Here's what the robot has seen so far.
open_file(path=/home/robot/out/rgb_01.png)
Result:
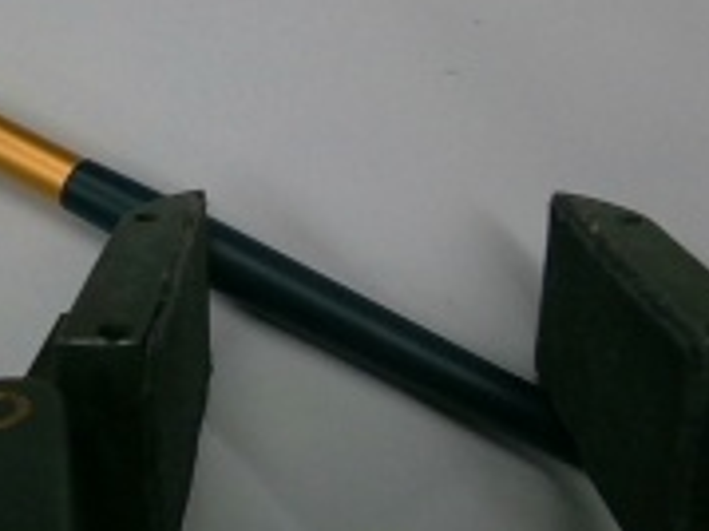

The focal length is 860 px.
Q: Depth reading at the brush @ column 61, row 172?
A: 11.0 centimetres
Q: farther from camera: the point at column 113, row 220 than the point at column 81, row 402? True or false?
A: true
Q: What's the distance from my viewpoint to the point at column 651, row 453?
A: 7.4 centimetres
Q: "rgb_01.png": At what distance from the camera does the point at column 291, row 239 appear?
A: 11.2 centimetres
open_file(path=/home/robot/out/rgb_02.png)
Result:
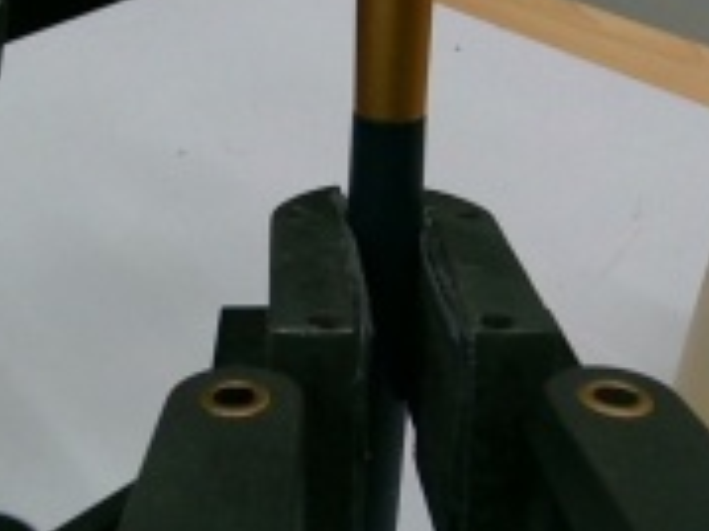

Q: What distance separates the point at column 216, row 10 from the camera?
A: 53.3 centimetres
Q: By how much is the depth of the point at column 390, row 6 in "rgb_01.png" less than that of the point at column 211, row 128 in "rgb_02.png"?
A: 30.1 centimetres
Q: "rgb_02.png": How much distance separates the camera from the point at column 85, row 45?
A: 50.1 centimetres
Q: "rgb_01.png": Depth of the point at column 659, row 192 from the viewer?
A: 11.7 centimetres
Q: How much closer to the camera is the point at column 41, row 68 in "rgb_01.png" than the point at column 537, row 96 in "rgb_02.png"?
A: 32.0 centimetres
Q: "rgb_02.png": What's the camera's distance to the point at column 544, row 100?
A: 43.4 centimetres
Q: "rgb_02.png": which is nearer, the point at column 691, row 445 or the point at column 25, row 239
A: the point at column 691, row 445
